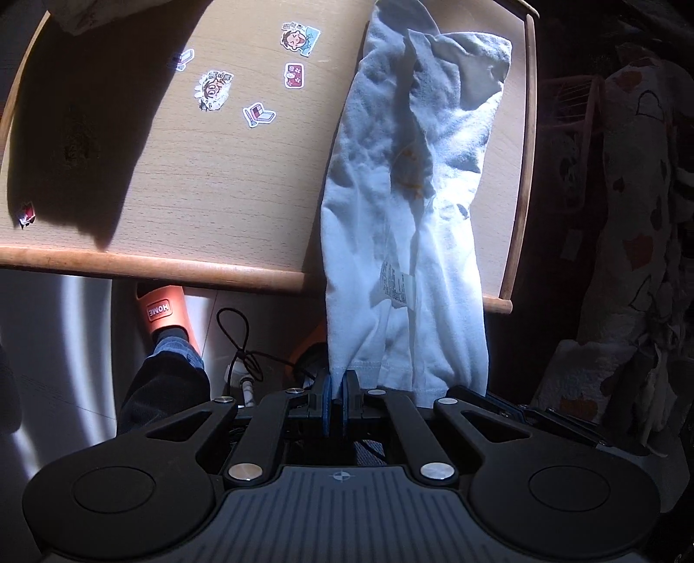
Input: What's the distance from my viewpoint to the spot at pixel column 454, row 115?
Output: ~209 mm
Input: please estimate depth for the spot at pixel column 135, row 73
Output: ~142 mm
Input: From where this photo was taken, how far away is the spot at pixel column 473, row 341?
Output: ~191 mm
Input: What depth does the camera see the spot at pixel column 474, row 455 at?
Output: ~63 mm
Input: Estimate depth: the spot at pixel column 416, row 131.
Output: ~200 mm
Input: If I'm looking through this camera, how far away is the spot at pixel column 224, row 124?
Output: ~173 mm
Input: Along the viewing direction, how far away is the spot at pixel column 407, row 292?
Output: ~196 mm
